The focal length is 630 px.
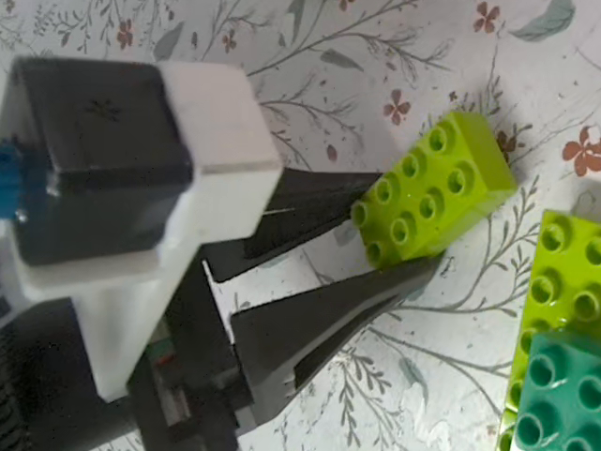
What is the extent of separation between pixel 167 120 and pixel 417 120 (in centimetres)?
13.2

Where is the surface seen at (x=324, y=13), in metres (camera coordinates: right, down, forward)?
(0.013, -0.094, 0.311)

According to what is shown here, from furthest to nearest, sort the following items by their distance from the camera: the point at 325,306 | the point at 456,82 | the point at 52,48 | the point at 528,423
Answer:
the point at 52,48 → the point at 456,82 → the point at 325,306 → the point at 528,423

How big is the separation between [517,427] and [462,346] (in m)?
0.069

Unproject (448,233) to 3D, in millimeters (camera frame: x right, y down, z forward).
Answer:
(54, 3, 230)

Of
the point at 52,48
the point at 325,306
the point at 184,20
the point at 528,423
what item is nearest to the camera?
the point at 528,423

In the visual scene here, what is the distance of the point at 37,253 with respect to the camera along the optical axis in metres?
0.163

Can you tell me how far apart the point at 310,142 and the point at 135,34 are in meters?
0.180

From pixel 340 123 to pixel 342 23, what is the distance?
1.71 inches

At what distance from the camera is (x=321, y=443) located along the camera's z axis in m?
0.301

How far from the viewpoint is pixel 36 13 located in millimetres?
555

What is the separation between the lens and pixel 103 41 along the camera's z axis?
476mm

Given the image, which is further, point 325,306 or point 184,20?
point 184,20

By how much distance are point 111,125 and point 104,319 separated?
2.54 inches

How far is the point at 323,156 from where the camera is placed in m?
0.308

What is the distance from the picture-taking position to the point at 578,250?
0.183 meters

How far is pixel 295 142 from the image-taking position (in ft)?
1.063

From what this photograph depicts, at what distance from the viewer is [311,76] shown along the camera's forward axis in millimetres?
317

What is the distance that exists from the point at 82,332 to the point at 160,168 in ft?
0.279

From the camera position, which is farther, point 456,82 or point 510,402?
point 456,82

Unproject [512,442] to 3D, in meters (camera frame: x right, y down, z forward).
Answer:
(0.061, 0.060, 0.180)

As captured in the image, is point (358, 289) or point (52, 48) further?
point (52, 48)

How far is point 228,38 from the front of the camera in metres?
0.370
